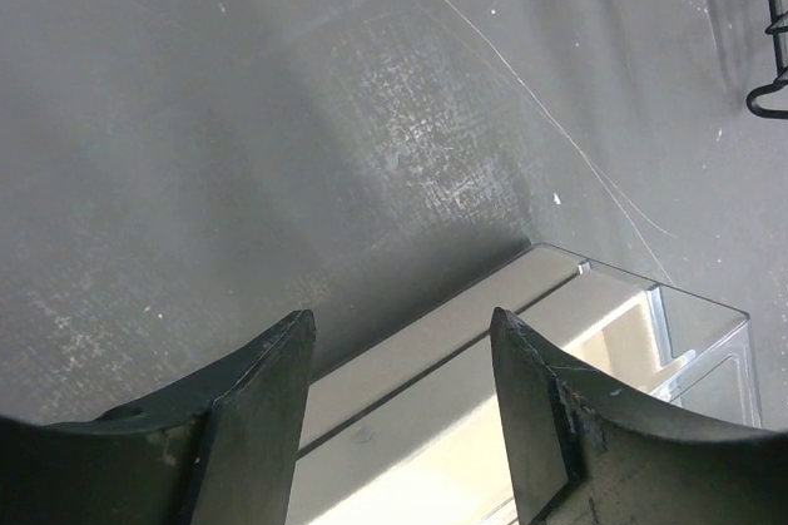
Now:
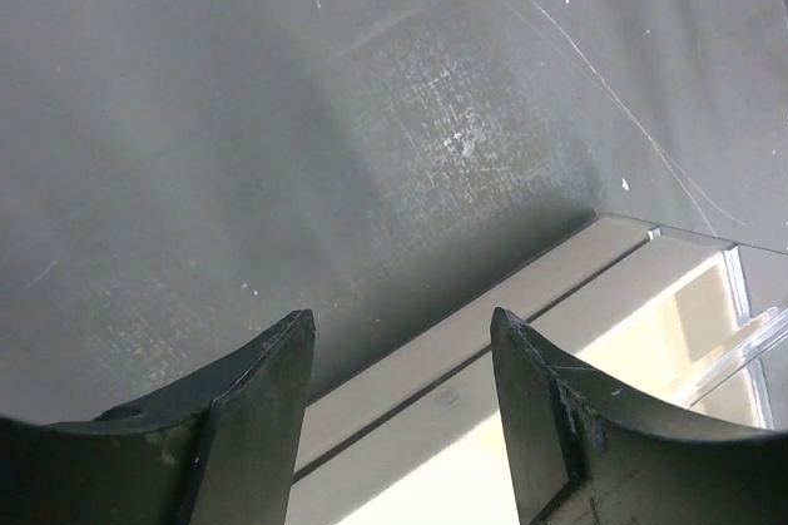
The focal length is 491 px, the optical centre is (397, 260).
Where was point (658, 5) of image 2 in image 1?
[587, 19]
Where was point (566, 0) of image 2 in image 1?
[492, 11]
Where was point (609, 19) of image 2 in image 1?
[537, 31]
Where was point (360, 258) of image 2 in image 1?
[275, 278]
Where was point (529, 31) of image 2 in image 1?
[453, 42]
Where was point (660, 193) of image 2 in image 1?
[593, 208]
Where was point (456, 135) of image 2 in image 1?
[378, 149]
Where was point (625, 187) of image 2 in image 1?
[557, 201]
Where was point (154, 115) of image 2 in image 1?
[34, 125]
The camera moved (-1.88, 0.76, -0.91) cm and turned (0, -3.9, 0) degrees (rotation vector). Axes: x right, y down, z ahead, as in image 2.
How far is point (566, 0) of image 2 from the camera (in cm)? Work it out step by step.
Match in image 1: (492, 11)
Lens distortion: small
With the camera's turn undone = (492, 11) rotated by (0, 3.9, 0) degrees = (527, 7)
Disparity in x = 527 - 566 = -39 px
Pixels from centre = 527 - 397 = 130 px
Depth = (focal length · move right - pixels from centre · move ahead) / disparity = (491 · (-1.88) - 130 · (-0.91)) / (-39) = (-923.08 - (-118.3)) / (-39) = -804.78 / (-39) = 20.6 cm
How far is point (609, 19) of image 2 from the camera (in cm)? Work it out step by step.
Match in image 1: (537, 31)
Lens distortion: small
With the camera's turn undone = (537, 31) rotated by (0, 3.9, 0) degrees = (574, 26)
Disparity in x = 574 - 609 = -35 px
Pixels from centre = 574 - 397 = 177 px
Depth = (focal length · move right - pixels from centre · move ahead) / disparity = (491 · (-1.88) - 177 · (-0.91)) / (-35) = (-923.08 - (-161.07)) / (-35) = -762.01 / (-35) = 21.8 cm
